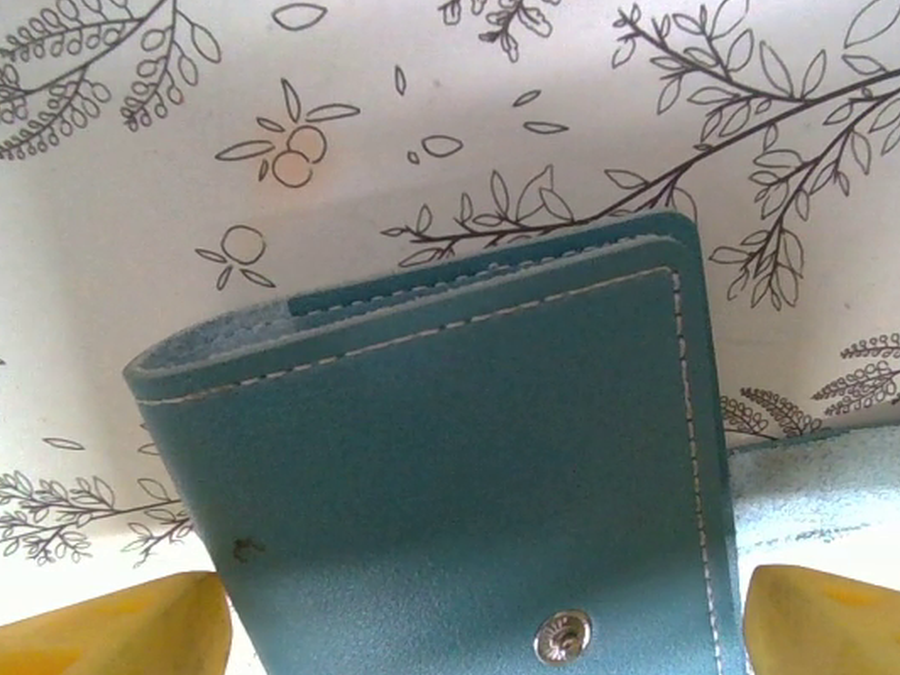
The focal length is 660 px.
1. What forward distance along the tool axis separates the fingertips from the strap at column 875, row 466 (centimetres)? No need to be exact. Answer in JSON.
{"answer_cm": 2}
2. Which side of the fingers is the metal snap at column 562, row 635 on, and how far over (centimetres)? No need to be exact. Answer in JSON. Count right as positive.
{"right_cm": 1}
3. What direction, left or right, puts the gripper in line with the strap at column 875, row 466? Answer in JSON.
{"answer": "right"}
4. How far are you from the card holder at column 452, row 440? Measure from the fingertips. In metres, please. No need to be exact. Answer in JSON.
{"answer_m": 0.03}
